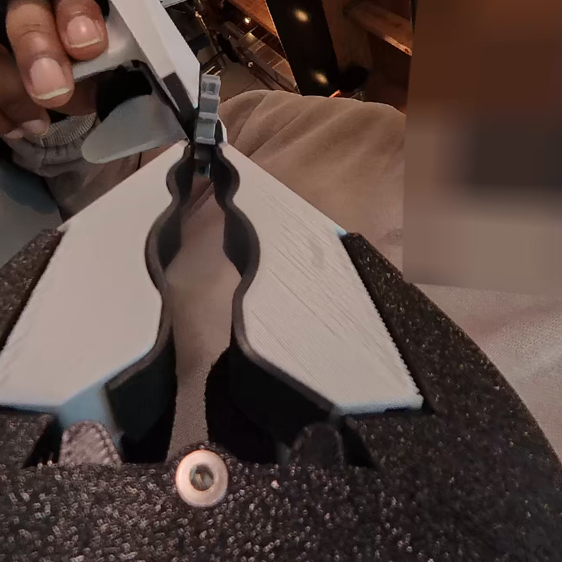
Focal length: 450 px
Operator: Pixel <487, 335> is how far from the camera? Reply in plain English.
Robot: 269 mm or so.
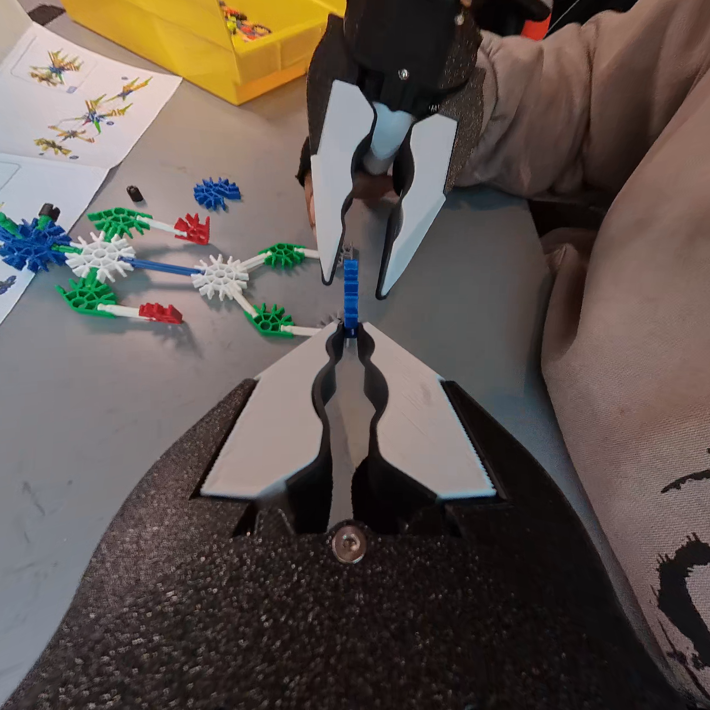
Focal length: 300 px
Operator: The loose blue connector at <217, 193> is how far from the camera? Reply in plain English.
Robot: 264 mm or so.
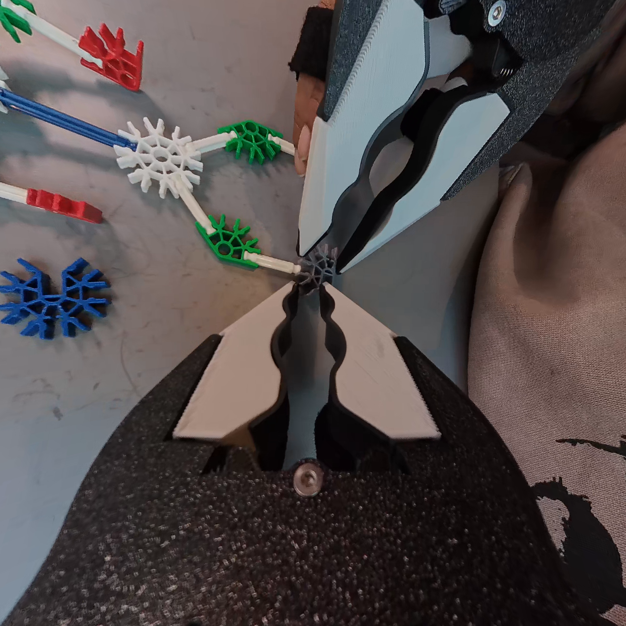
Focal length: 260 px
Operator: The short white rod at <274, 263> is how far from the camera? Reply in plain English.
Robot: 149 mm or so.
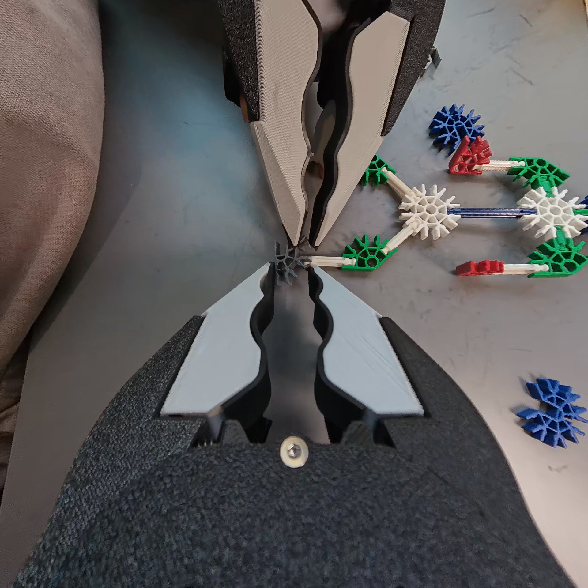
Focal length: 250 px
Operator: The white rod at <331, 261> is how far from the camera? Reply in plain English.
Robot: 156 mm or so.
